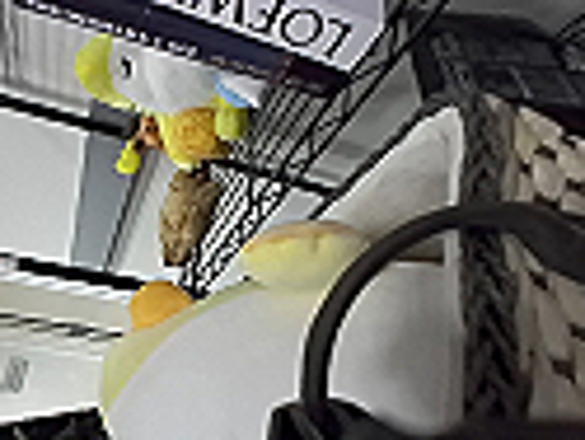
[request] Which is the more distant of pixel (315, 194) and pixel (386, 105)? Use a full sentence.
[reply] Of pixel (315, 194) and pixel (386, 105), the one sitting further away is pixel (315, 194).
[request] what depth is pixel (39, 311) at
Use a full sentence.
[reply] Seen from the camera, pixel (39, 311) lies at a depth of 246.9 centimetres.
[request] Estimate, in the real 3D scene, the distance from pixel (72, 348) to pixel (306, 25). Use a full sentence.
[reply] The vector from pixel (72, 348) to pixel (306, 25) has a length of 284.5 centimetres.
